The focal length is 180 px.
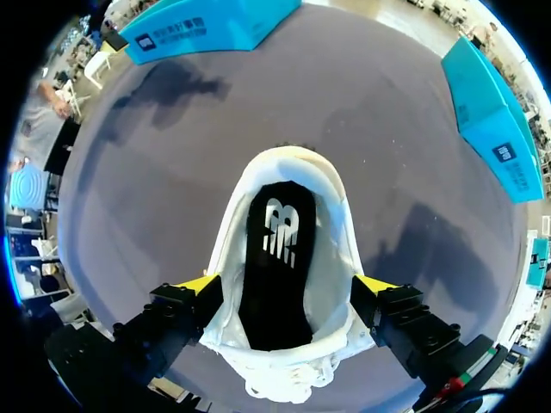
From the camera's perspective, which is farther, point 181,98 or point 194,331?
point 181,98

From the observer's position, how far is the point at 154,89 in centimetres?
21.6

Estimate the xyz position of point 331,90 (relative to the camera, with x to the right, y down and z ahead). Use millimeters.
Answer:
(61, -170, 209)

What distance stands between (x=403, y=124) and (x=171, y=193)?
33.8 cm

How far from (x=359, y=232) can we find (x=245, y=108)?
8.31 inches

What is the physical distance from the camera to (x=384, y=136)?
204 mm

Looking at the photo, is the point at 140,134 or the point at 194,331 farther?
the point at 140,134

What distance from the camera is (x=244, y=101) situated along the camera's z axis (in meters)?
0.21

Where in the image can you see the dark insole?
[275,257]

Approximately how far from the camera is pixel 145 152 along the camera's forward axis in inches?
8.11

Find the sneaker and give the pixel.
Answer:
(297, 378)

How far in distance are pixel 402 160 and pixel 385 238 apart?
0.11 m

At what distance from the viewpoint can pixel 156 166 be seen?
204 mm

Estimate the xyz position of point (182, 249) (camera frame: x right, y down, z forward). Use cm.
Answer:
(-13.2, 4.8, 19.6)

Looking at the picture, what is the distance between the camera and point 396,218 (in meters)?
0.20

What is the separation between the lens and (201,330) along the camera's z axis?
2.78 inches

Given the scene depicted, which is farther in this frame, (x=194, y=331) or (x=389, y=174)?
(x=389, y=174)

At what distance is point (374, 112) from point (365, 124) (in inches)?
1.23

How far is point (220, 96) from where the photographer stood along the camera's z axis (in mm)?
210
